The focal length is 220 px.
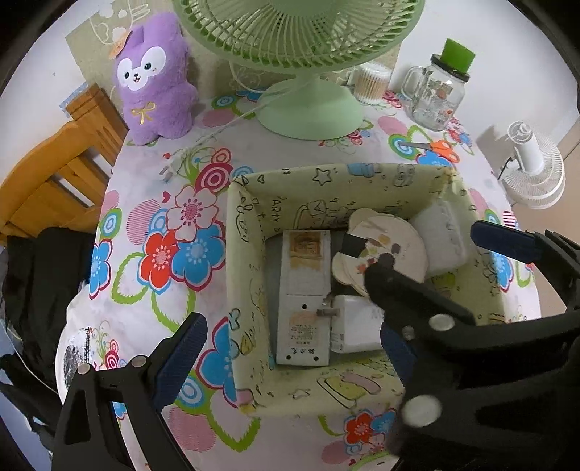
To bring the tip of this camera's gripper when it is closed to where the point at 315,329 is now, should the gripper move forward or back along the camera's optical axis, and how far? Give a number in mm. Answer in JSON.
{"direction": "forward", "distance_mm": 45}

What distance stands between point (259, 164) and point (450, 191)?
0.732 feet

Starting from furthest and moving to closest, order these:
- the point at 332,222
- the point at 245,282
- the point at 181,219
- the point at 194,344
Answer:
the point at 181,219 > the point at 332,222 > the point at 245,282 > the point at 194,344

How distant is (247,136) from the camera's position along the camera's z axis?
0.939 ft

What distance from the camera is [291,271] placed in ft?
0.629

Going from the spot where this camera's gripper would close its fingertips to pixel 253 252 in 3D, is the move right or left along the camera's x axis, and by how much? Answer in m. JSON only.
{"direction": "left", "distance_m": 0.027}

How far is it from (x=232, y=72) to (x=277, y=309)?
1.259ft

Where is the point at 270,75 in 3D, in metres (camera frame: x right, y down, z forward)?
(-0.039, -0.326, 0.311)

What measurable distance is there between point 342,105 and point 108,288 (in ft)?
1.397

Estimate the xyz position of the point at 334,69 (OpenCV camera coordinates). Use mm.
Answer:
(46, -198, 176)

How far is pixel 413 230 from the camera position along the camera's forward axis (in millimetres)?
170

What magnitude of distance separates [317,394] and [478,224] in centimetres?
15.3

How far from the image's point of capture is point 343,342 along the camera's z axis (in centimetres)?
15.6

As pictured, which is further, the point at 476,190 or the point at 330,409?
the point at 476,190

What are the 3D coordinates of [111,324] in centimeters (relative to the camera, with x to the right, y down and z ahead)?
(-22.3, 8.8, 19.7)

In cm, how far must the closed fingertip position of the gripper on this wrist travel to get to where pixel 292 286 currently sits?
5.8

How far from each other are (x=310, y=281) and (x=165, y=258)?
166 millimetres

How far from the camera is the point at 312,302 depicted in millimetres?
183

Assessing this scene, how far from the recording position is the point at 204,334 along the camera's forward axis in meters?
0.108

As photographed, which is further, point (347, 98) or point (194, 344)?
point (347, 98)

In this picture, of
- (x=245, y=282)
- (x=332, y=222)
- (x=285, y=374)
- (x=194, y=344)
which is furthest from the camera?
(x=332, y=222)

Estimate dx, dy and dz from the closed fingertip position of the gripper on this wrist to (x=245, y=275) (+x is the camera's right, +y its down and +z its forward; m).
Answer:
(-0.028, -0.021, 0.001)

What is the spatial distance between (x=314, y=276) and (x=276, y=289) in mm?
38

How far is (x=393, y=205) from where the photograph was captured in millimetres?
184

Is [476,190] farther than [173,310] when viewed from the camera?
Yes

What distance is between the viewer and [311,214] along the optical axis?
0.600 ft

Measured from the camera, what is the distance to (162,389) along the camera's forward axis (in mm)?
62
